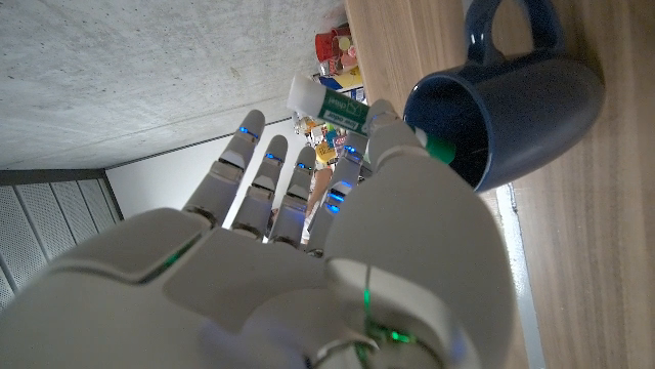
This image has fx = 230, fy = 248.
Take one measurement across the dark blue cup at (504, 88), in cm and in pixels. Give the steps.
Physical span ≈ 8.6 cm
Edge pixels: (467, 51), (566, 150)
Span in the image = √((566 − 467)² + (150 − 51)²) = 140 px
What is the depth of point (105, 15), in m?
0.46
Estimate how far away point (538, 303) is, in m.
0.23
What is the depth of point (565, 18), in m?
0.15
